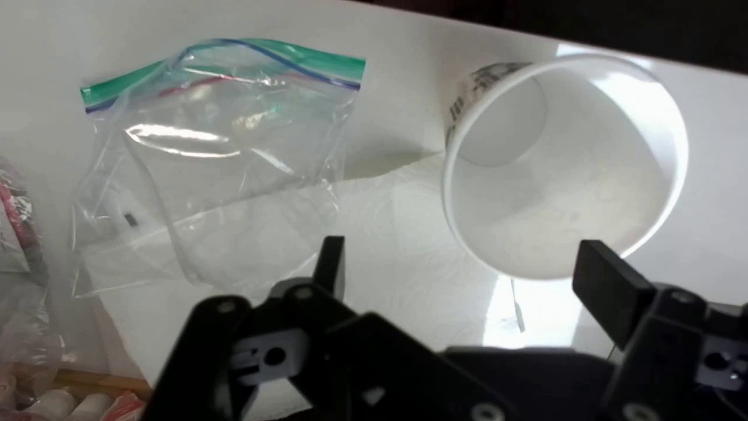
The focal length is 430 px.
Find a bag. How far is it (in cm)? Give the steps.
Pixel: (222, 164)
Edges: (98, 151), (336, 198)
Apparent size = sqrt((336 - 98)^2 + (198 - 151)^2) = 243 px
True size: about 15.4 cm
Depth = focal length * true size / apparent size = 430 * 15.4 / 243 = 27.3 cm
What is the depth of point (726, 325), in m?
0.112
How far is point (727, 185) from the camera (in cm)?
27.8
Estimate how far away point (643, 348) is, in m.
0.089
